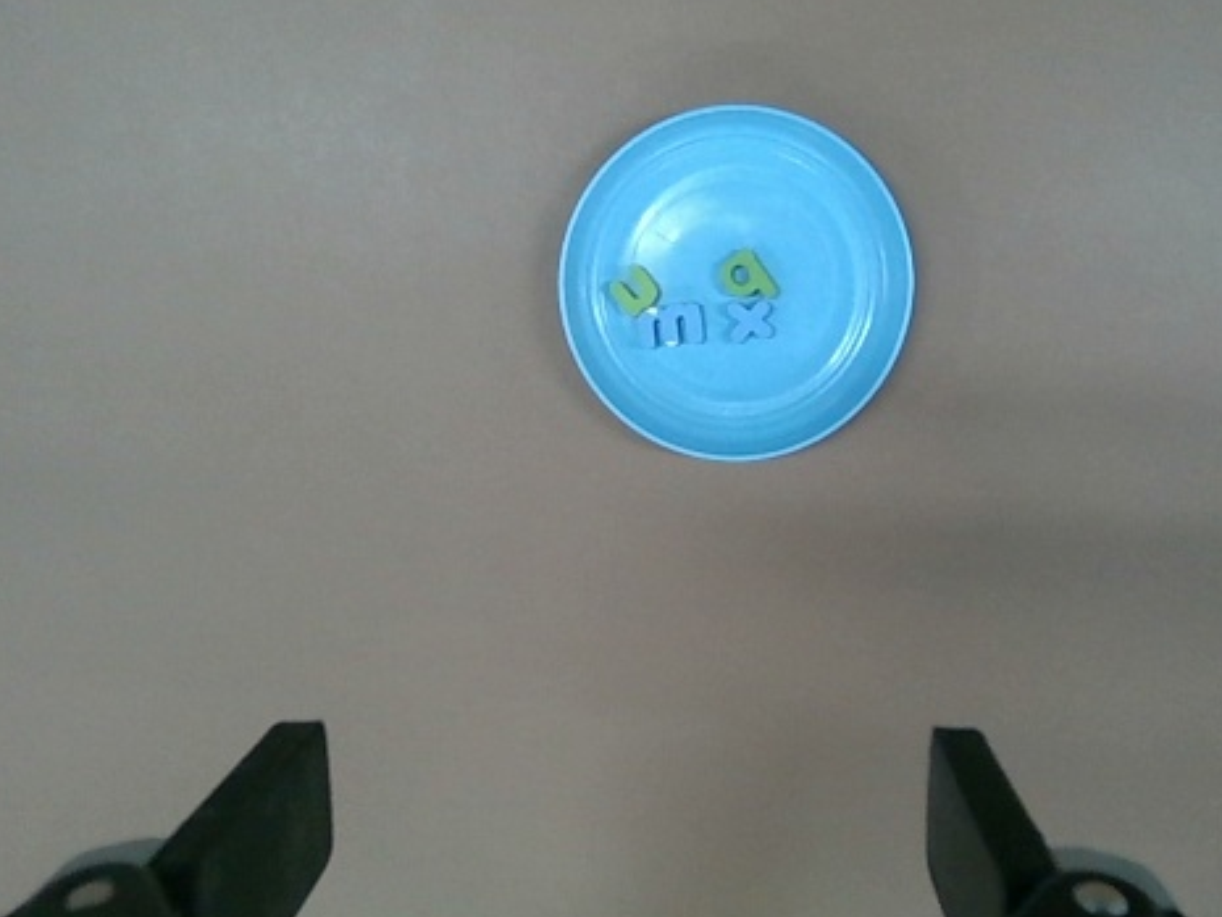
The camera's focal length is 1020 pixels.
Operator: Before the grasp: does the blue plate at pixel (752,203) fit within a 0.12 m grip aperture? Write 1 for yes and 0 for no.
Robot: 0
